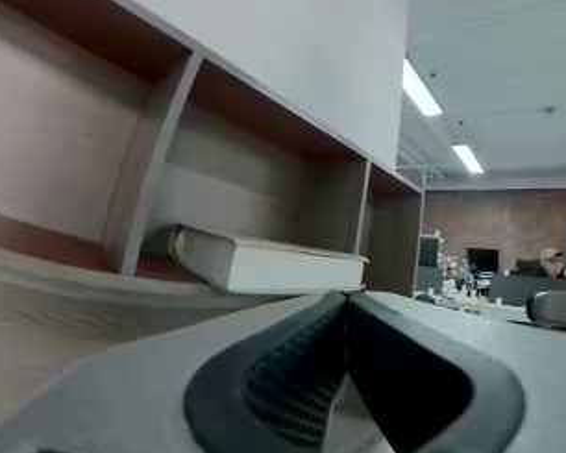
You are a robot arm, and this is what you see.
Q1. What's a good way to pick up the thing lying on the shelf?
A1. Grip it firmly across its thickness and slide it out level.

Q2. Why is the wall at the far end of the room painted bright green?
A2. It isn't green; it's reddish-brown brick.

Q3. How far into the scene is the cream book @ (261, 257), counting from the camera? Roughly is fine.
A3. ~28cm

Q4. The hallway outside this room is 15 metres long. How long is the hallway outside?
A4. 15 metres.

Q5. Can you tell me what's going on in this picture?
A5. A black two-fingered gripper points toward a wooden shelf unit with a thick, pale book lying in one compartment, and an office area is visible in the background.

